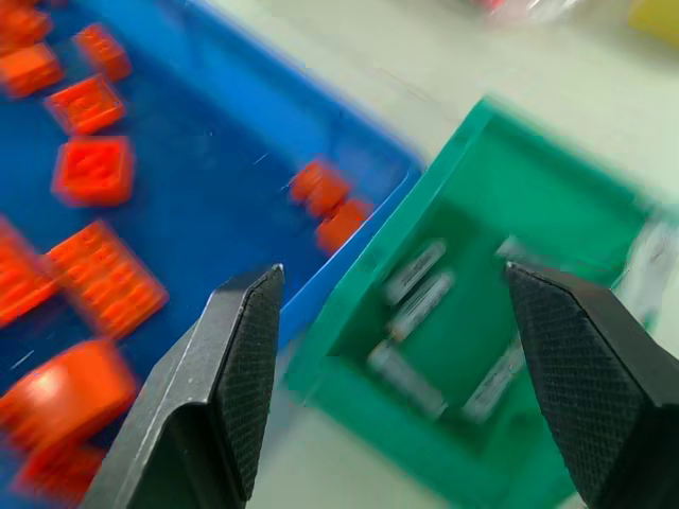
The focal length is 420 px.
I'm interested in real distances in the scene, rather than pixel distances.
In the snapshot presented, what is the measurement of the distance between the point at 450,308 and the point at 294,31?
0.247 m

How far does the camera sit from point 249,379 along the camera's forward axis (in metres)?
0.072

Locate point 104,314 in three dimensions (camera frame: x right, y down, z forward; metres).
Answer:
(-0.111, 0.029, 0.201)

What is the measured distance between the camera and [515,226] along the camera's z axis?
0.253 meters

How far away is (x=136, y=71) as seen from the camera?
285 mm

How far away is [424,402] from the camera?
206mm

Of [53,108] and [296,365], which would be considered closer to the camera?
[296,365]

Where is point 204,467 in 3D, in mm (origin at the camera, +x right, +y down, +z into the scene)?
(-19, 32, 62)

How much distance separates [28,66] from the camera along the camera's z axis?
26.2cm

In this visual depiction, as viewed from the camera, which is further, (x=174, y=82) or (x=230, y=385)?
(x=174, y=82)

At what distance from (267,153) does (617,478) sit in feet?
0.810

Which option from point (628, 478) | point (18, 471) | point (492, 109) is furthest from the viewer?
point (492, 109)

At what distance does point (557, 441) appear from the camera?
80 millimetres

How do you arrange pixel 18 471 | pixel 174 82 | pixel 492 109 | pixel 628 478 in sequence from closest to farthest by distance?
1. pixel 628 478
2. pixel 18 471
3. pixel 492 109
4. pixel 174 82

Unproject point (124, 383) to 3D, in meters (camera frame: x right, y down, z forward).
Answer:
(-0.090, 0.055, 0.178)

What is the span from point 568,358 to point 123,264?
205mm

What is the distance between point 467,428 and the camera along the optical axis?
0.207 m

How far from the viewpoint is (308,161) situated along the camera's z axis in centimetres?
26.4

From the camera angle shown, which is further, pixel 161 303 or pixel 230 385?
pixel 161 303

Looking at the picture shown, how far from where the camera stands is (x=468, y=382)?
0.220 metres

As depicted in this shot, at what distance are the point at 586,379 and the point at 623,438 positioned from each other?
1.1 centimetres

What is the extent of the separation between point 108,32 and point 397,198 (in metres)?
0.247

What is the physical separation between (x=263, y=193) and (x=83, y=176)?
101 mm
